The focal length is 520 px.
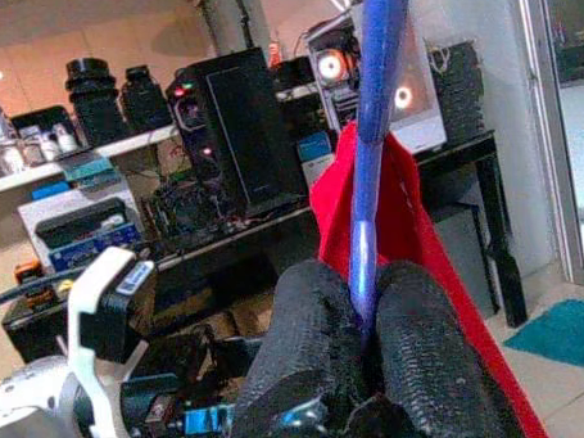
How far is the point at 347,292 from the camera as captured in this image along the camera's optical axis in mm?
80

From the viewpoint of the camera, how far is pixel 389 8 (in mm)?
70

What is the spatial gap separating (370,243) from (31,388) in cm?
29.6

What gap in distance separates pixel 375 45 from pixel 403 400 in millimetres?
47

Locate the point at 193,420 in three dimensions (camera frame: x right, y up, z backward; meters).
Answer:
(-0.053, -0.108, -0.274)

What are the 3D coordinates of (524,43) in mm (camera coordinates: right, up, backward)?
(668, 504, -1475)

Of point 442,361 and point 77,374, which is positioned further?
point 77,374

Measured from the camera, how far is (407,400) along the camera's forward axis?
0.060 meters

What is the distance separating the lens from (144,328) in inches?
11.83

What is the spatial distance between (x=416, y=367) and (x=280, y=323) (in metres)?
0.021

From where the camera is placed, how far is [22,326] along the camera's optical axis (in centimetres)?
109.4

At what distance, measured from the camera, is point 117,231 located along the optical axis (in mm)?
1402

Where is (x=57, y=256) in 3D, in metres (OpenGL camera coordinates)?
(-0.602, -0.098, -1.355)

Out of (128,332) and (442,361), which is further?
(128,332)

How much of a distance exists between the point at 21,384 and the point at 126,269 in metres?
0.106

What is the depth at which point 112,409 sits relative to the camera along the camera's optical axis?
0.281 m

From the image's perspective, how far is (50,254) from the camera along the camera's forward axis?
1364 mm

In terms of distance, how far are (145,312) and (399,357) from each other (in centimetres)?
25.2

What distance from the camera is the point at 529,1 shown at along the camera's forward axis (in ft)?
4.708

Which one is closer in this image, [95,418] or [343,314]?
[343,314]
